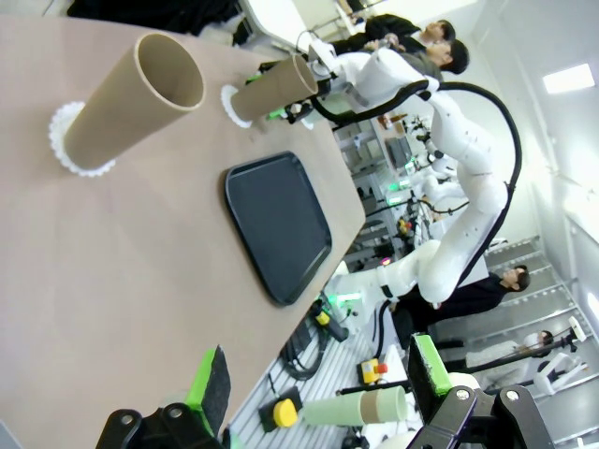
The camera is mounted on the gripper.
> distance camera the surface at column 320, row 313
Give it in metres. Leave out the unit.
0.915
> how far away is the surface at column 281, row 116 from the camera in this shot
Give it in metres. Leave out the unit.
0.792
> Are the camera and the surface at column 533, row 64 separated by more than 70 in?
yes
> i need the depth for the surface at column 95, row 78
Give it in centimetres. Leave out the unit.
39.0
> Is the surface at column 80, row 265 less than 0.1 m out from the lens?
no
